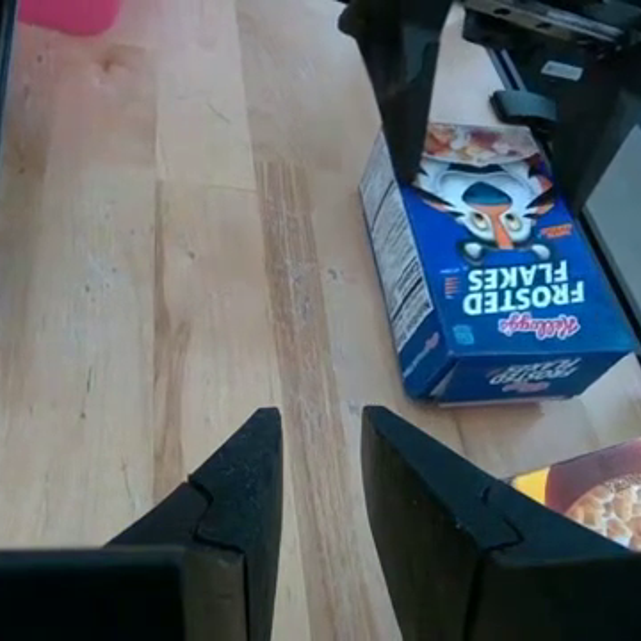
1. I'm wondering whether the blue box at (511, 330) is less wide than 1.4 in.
no
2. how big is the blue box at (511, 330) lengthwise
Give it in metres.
0.122 m
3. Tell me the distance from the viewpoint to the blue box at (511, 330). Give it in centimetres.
20.6 cm
